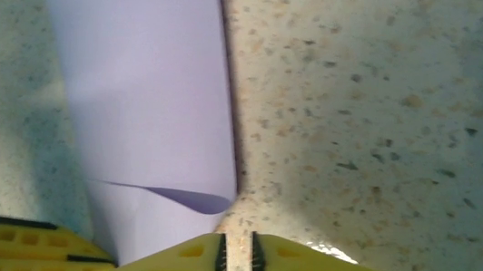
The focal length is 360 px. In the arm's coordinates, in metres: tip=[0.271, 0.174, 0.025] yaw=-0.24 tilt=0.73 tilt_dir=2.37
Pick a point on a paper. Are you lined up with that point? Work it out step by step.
Paper: at (147, 72)
Spot straight below the gripper: (278, 226)
Offset right in the image: about -0.057 m
Offset up in the image: about 0.048 m
Image right, in the arm's axes = (cos(yaw), sin(yaw)) = (cos(-0.24), sin(-0.24)) = (0.971, -0.238)
Image up, in the arm's axes = (-sin(yaw), cos(yaw)) = (0.238, 0.971)
Move = offset right * image right + offset up * image up = -0.057 * (0.971, -0.238) + 0.048 * (0.238, 0.971) = (-0.044, 0.060) m
Target = tip + move = (0.271, 0.174) + (-0.044, 0.060) = (0.227, 0.234) m
Length of the move = sqrt((-0.044)^2 + 0.060^2) = 0.074 m
Lined up (within 0.02 m)? 0.074 >= 0.02, so no
